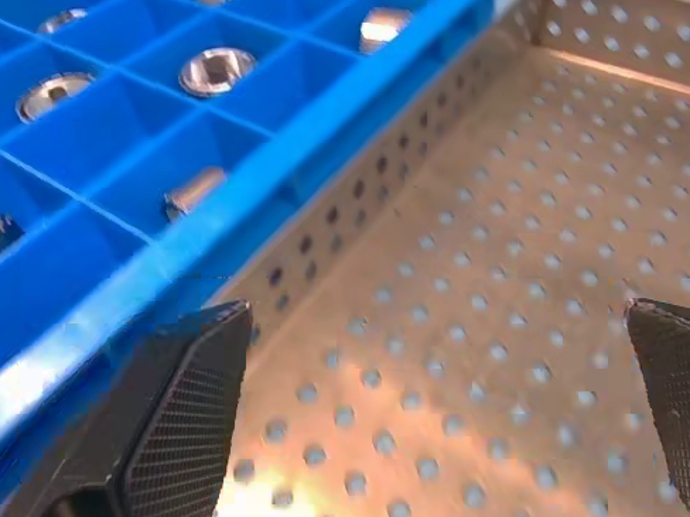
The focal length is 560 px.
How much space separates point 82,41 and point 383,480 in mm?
247

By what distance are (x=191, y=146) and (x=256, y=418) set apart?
0.107 m

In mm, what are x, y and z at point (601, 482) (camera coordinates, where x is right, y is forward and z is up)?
(77, 163, -67)

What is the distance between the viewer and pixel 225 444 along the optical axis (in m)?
0.088

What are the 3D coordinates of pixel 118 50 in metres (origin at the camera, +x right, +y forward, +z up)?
(-0.117, 0.291, 0.108)

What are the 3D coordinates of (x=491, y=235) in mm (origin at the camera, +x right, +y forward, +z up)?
(60, 226, 10)

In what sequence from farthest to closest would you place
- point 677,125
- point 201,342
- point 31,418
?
point 677,125 > point 31,418 > point 201,342

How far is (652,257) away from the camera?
212 mm

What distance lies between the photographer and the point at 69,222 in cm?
18.9

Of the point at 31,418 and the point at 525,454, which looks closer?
the point at 31,418

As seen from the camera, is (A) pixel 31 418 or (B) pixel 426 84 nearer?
(A) pixel 31 418

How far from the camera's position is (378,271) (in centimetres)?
21.9

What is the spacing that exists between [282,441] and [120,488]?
0.418 feet

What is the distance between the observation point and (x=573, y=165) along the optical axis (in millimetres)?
247

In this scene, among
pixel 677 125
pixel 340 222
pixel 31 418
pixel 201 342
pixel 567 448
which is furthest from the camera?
pixel 677 125

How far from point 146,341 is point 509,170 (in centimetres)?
20.5

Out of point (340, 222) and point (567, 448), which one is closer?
point (567, 448)

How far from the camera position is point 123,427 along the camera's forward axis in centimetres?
6.3

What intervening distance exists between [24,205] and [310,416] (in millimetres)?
145

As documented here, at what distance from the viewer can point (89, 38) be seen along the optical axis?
278 mm

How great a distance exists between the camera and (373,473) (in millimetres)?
172

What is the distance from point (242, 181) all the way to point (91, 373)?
69 mm

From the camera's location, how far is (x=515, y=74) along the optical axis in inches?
11.30
